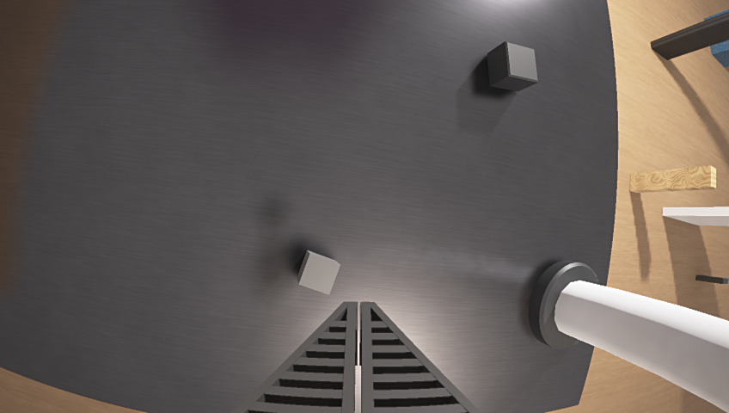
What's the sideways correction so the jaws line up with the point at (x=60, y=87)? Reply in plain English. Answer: About 253 mm left.
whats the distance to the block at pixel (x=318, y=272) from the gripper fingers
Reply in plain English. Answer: roughly 127 mm
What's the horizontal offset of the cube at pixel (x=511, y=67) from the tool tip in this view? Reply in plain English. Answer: My estimate is 130 mm right.
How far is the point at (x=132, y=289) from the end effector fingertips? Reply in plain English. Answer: About 211 mm.
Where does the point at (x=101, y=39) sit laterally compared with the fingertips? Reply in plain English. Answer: Close to 218 mm left.
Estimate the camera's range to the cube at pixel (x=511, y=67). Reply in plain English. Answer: Around 286 mm.
